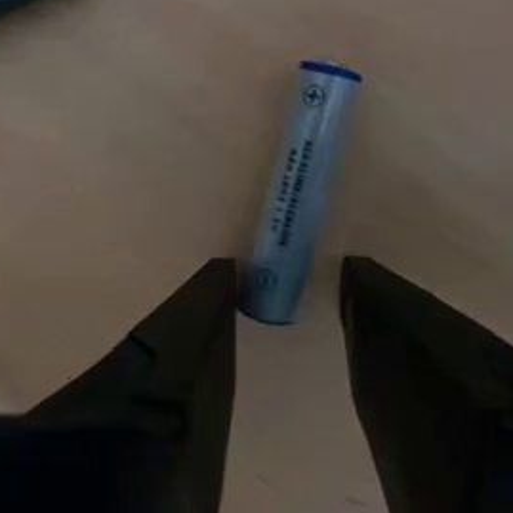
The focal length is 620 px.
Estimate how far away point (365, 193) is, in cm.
10.1
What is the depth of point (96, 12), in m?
0.100
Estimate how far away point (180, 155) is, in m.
0.103
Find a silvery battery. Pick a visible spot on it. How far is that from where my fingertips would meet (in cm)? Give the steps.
Where the fingertips would meet: pixel (284, 287), depth ≈ 11.0 cm
Silvery battery: pixel (296, 199), depth ≈ 9.9 cm
Ahead = object depth - fingertip depth = 9.9 - 11.0 = -1.1 cm
Right of the fingertips ≈ 0.1 cm
Down from the fingertips ≈ -1.6 cm
Distance = √(ahead² + right² + down²) = √((-1.1)² + 0.1² + (-1.6)²) = 1.9 cm
